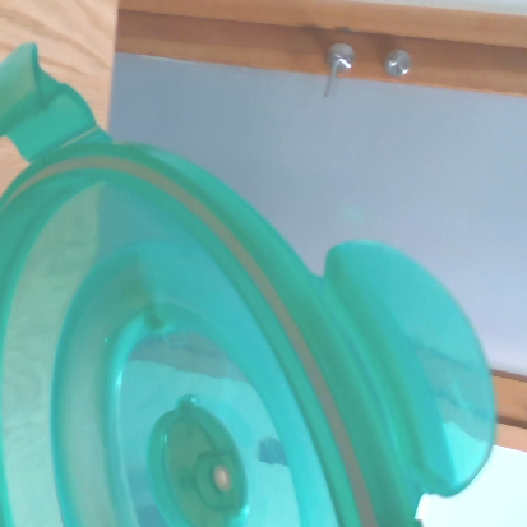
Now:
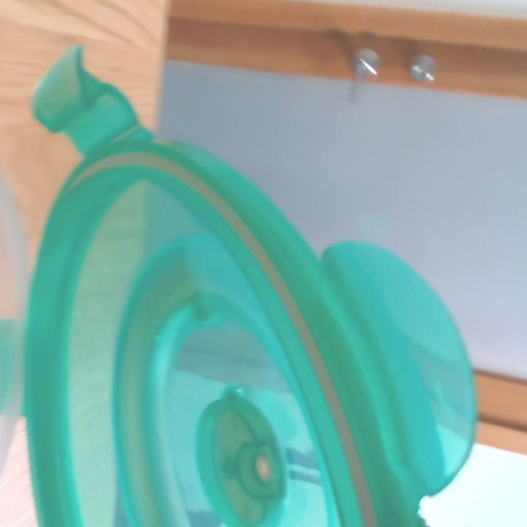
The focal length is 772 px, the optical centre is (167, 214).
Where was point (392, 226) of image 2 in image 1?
[367, 223]
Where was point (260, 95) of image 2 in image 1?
[235, 90]
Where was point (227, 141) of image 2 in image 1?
[202, 136]
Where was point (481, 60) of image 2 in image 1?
[457, 57]
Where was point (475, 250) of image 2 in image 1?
[449, 247]
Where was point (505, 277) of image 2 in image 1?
[480, 274]
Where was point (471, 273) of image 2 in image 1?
[446, 270]
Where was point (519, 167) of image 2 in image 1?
[495, 165]
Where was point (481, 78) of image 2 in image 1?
[457, 75]
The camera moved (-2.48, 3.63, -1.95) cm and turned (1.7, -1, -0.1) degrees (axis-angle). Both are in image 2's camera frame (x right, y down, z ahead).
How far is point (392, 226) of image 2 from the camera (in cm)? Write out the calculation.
In image 1: (367, 223)
Lens distortion: small
Without the rotation = (367, 223) rotated by (-1.7, 1, 0.1) degrees = (382, 246)
Shift in y = 246 − 226 = 20 px
Pixels from centre = 246 − 214 = 32 px
Depth = (focal length × move down − pixels from centre × move ahead) ÷ shift = (772 × 3.63 − 32 × (-1.95)) ÷ 20 = (2802.36 − (-62.4)) ÷ 20 = 2864.76 ÷ 20 = 143.2 cm
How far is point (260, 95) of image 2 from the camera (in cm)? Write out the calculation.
In image 1: (235, 90)
Lens distortion: small
Without the rotation = (235, 90) rotated by (-1.7, 1, 0.1) degrees = (248, 113)
Shift in y = 113 − 95 = 18 px
Pixels from centre = 113 − 214 = -101 px
Depth = (focal length × move down − pixels from centre × move ahead) ÷ shift = (772 × 3.63 − (-101) × (-1.95)) ÷ 18 = (2802.36 − 196.95) ÷ 18 = 2605.41 ÷ 18 = 144.7 cm
